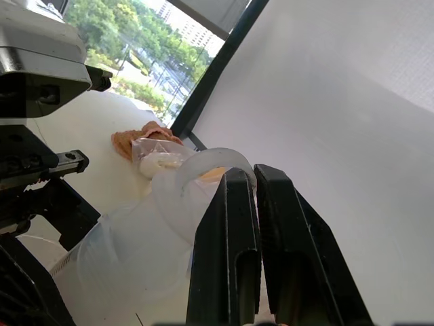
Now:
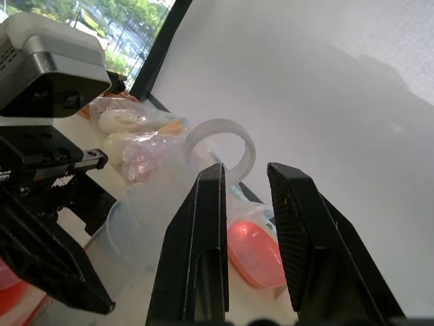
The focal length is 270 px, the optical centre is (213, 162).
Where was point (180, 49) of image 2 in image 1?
[226, 88]
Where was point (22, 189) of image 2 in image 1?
moved
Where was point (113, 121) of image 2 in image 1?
[156, 165]
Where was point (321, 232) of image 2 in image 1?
on the gripper
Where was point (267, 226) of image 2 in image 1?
hidden
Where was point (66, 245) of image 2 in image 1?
on the gripper
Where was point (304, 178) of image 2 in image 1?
on the gripper
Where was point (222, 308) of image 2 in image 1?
on the gripper
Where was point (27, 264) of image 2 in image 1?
on the gripper
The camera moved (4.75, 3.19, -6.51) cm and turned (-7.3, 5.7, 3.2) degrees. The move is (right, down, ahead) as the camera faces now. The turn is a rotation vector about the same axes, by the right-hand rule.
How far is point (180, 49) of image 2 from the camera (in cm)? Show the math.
Same point in image 1: (226, 88)
Lens distortion: small
Corrected for the turn = (226, 88) rotated by (7.3, -5.7, -3.2) degrees = (194, 49)
Parallax in x = 194 − 180 = 14 px
Pixels from centre = 194 − 213 = -19 px
Depth = (focal length × move right − pixels from centre × move ahead) ÷ parallax = (270 × 4.75 − (-19) × (-6.51)) ÷ 14 = (1282.5 − 123.69) ÷ 14 = 1158.81 ÷ 14 = 82.8 cm
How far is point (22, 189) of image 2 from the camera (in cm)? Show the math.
Same point in image 1: it moved, so can't triangulate
Estimated depth ≈ 13.8 cm
